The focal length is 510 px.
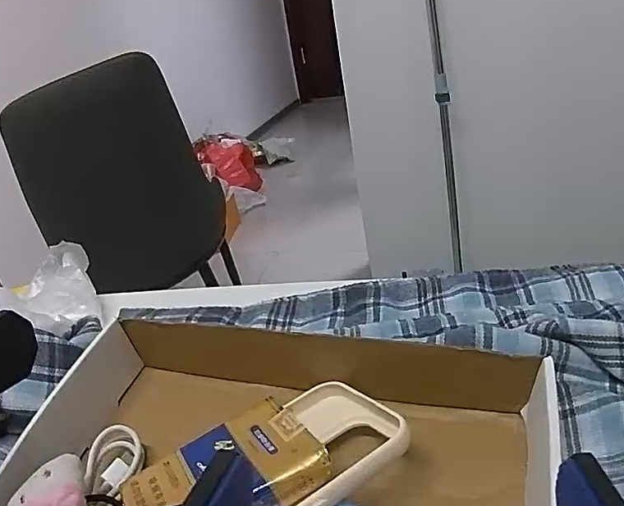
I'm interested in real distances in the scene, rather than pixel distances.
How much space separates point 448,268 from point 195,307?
3.808 ft

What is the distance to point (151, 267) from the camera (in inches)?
43.47

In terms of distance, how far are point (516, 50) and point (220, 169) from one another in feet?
5.313

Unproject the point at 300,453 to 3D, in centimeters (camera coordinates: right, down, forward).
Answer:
(-0.6, 7.9, 19.1)

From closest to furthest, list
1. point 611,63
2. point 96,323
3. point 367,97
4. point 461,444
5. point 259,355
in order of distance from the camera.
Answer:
point 461,444 → point 259,355 → point 96,323 → point 611,63 → point 367,97

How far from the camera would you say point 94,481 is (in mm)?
218

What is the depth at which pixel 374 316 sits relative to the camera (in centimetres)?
31.6

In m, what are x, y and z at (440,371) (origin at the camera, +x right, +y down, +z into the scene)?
(0.059, 0.055, 0.225)

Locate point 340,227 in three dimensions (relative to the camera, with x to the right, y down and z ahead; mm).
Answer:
(117, -107, 2118)

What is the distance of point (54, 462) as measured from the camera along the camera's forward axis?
195 millimetres

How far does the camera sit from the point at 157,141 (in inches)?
38.66

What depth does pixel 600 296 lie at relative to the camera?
0.286 meters

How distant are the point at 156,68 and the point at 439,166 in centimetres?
73.5

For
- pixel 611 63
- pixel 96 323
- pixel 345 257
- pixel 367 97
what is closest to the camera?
pixel 96 323

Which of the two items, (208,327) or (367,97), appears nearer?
(208,327)

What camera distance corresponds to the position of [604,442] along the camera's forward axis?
0.642 feet

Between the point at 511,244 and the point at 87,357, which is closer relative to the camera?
the point at 87,357

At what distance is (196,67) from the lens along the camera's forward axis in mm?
2800

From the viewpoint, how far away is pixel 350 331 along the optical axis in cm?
30.8

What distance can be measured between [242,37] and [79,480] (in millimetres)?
3460

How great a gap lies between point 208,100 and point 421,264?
2.007 m

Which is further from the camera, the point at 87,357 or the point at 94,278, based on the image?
the point at 94,278

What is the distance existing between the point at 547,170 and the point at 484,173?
0.163m
